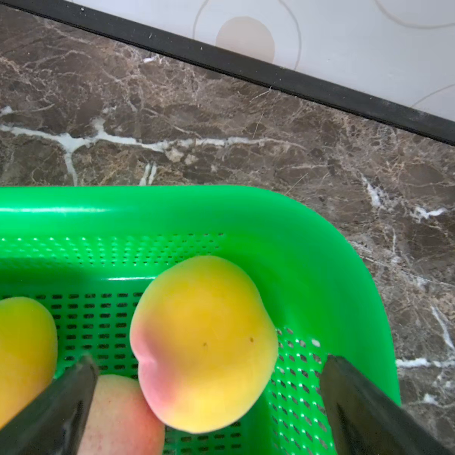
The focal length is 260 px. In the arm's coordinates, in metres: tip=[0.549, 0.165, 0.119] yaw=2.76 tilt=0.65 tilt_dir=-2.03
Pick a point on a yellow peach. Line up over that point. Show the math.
Yellow peach: at (202, 342)
Spot straight below the gripper: (209, 356)
Gap right in the image: about -0.003 m
Gap up in the image: about 0.005 m
Image right, in the arm's axes = (cos(yaw), sin(yaw)) = (cos(2.76), sin(2.76)) = (-0.928, 0.372)
Image up, in the arm's axes = (-sin(yaw), cos(yaw)) = (-0.372, -0.928)
Move = gap right * image right + gap up * image up = -0.003 * (-0.928, 0.372) + 0.005 * (-0.372, -0.928) = (0.001, -0.006) m
New position = tip + move = (0.549, 0.165) + (0.001, -0.006) = (0.550, 0.159) m
Distance to move = sqrt(0.001^2 + (-0.006)^2) = 0.006 m
Lined up already (within 0.02 m)? 0.006 < 0.02, so yes
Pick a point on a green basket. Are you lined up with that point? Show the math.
Green basket: at (83, 209)
Spot straight below the gripper: (209, 356)
Gap right in the image: about -0.053 m
Gap up in the image: about 0.056 m
Image right, in the arm's axes = (cos(yaw), sin(yaw)) = (cos(2.76), sin(2.76)) = (-0.928, 0.372)
Image up, in the arm's axes = (-sin(yaw), cos(yaw)) = (-0.372, -0.928)
Move = gap right * image right + gap up * image up = -0.053 * (-0.928, 0.372) + 0.056 * (-0.372, -0.928) = (0.028, -0.072) m
New position = tip + move = (0.549, 0.165) + (0.028, -0.072) = (0.577, 0.093) m
Distance to move = sqrt(0.028^2 + (-0.072)^2) = 0.077 m
Lined up (within 0.02 m)? 0.077 >= 0.02, so no
